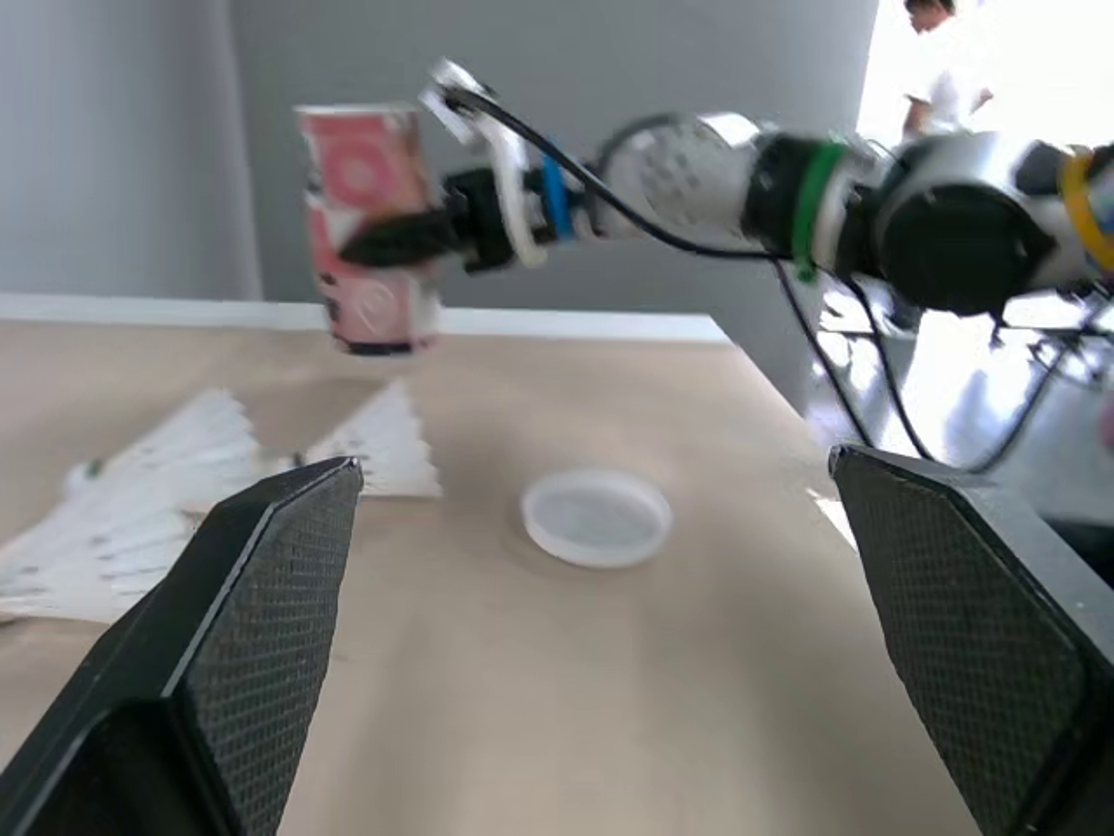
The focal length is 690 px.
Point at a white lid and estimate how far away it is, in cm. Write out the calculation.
Position in the image: (594, 518)
Edge pixels: (524, 519), (671, 519)
Size in the image = 671 − 524 = 147 px
True size ≈ 6.8 cm
Depth = focal length × true size / size in the image = 690 × 6.8 / 147 = 31.9 cm
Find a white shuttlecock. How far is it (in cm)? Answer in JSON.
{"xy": [380, 434], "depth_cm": 33.3}
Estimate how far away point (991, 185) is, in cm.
27.8
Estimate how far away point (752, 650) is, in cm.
24.6
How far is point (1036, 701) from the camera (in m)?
0.06
